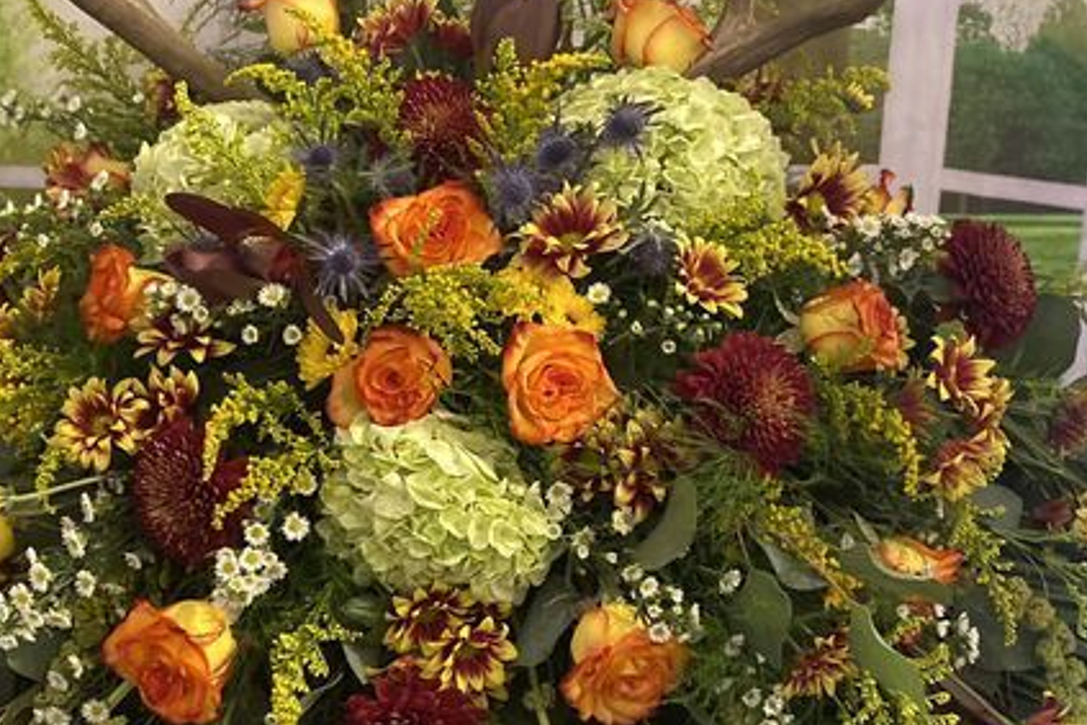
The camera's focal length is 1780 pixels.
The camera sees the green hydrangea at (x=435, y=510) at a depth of 109.0 cm.
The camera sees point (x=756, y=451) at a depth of 113.1 cm.
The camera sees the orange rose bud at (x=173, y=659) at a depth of 107.4 cm.
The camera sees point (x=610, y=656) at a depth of 111.1 cm.
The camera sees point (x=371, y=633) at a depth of 114.9 cm.
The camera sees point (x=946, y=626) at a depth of 118.5 cm.
